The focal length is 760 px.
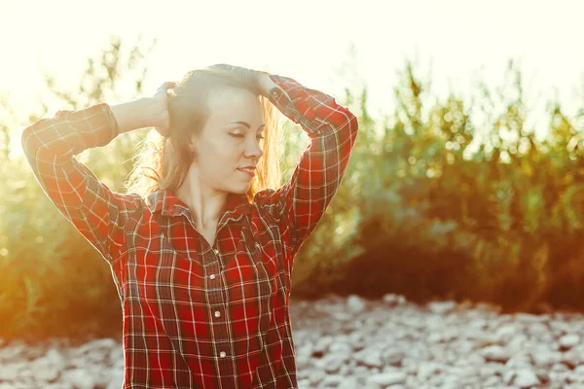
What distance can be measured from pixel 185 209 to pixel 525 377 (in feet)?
8.40

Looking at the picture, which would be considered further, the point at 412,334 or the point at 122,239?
the point at 412,334

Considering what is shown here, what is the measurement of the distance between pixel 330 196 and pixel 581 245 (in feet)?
12.6

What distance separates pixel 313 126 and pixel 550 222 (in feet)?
12.3

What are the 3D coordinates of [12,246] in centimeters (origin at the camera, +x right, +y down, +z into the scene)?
(-167, 31, 456)

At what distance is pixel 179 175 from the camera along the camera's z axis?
84.3 inches

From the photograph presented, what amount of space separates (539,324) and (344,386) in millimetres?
1588

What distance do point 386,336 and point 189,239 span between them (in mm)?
3004

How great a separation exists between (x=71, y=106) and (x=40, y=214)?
29.7 inches

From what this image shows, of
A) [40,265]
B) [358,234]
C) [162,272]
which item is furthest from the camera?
[358,234]

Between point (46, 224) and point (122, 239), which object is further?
point (46, 224)

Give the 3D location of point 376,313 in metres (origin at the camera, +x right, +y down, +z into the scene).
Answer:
(0.58, 0.82, 5.27)

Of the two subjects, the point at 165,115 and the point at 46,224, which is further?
the point at 46,224

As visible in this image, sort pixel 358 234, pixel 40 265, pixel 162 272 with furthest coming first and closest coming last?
1. pixel 358 234
2. pixel 40 265
3. pixel 162 272

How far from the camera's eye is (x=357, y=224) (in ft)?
17.7

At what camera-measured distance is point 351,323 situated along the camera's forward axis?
16.5 feet

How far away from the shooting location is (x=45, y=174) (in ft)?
6.51

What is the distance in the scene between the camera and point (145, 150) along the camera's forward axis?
230cm

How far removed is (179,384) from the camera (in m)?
1.90

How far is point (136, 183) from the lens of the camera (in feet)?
7.54

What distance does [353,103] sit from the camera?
5.95 m

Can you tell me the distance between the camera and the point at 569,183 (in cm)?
554

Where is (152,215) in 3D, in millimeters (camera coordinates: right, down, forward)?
(-372, 56, 2035)
